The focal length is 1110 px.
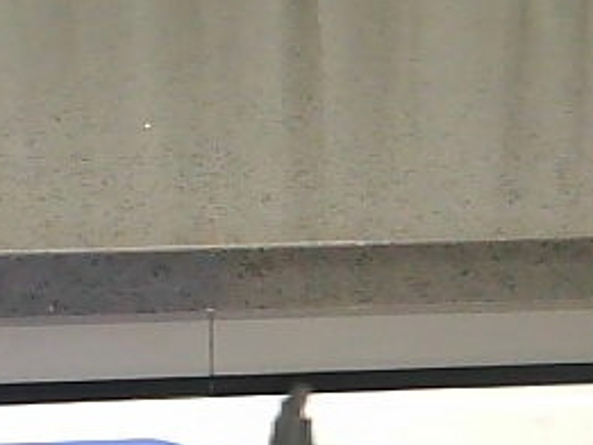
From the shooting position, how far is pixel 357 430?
0.598m

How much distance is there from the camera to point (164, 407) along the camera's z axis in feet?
2.029

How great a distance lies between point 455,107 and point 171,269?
0.287 m

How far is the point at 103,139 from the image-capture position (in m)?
0.738

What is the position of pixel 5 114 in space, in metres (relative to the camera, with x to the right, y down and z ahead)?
(-0.206, -0.076, 0.787)

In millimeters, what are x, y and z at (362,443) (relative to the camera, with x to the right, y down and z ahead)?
(35, 117, 587)

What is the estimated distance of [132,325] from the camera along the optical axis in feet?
1.990

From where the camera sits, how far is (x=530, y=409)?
2.011 ft

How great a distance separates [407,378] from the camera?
637 millimetres

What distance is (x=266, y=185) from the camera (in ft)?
2.191

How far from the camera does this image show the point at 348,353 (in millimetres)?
624

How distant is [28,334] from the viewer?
605 millimetres

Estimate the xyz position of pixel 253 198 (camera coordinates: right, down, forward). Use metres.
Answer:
(-0.025, -0.014, 0.646)

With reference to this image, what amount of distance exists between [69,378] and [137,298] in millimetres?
67
